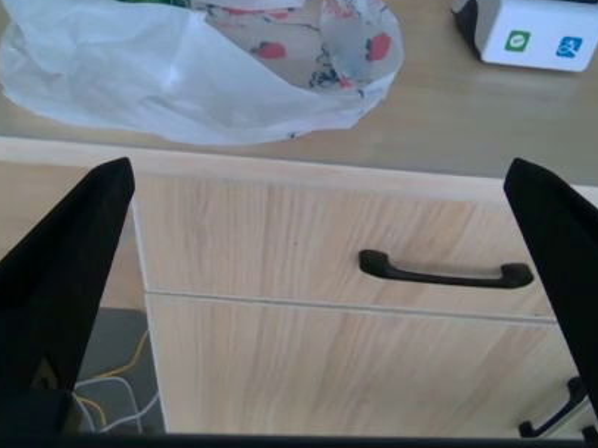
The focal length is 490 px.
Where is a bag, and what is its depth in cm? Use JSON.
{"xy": [135, 65], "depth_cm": 21.6}
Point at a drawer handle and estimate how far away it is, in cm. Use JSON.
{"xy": [514, 278], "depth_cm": 34.6}
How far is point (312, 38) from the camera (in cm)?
40.8
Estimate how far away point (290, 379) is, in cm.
47.0
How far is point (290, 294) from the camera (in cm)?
37.7
